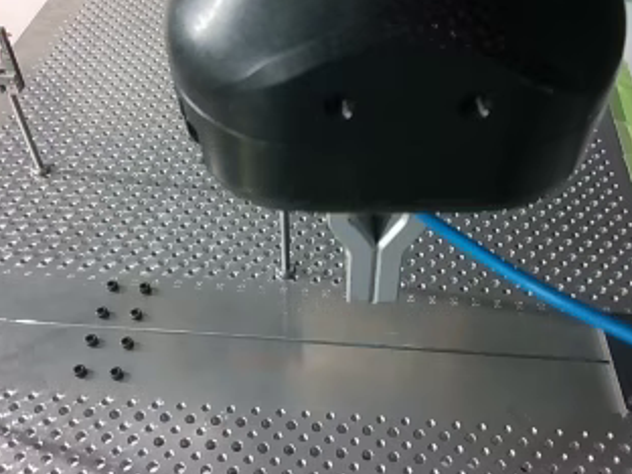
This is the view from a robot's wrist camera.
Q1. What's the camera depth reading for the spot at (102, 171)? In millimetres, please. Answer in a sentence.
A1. That's 687 mm.

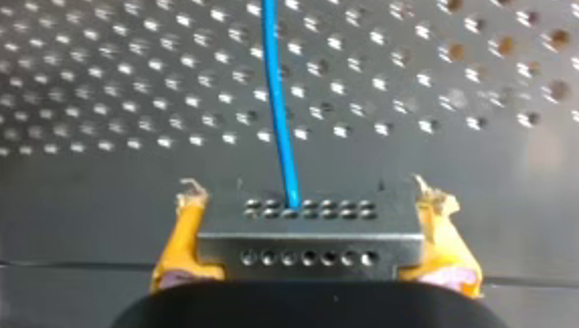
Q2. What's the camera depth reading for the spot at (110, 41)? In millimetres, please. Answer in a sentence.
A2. That's 328 mm.

